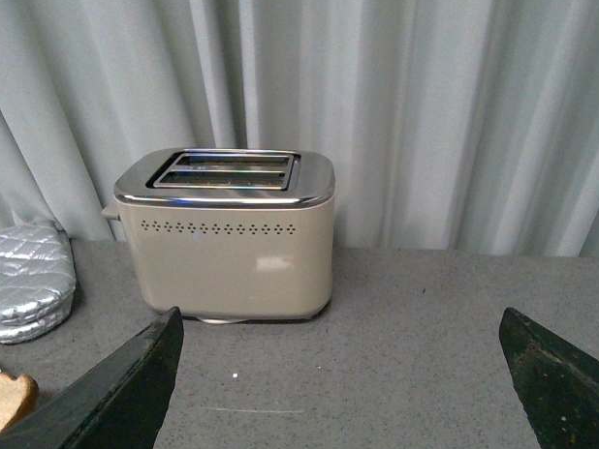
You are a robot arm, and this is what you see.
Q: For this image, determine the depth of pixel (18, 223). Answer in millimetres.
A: 667 mm
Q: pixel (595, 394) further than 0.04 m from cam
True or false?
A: true
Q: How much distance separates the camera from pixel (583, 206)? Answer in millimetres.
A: 582 mm
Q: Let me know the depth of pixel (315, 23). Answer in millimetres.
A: 518 mm
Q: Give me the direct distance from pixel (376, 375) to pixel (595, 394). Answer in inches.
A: 14.8 in
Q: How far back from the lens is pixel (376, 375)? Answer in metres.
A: 0.418 m
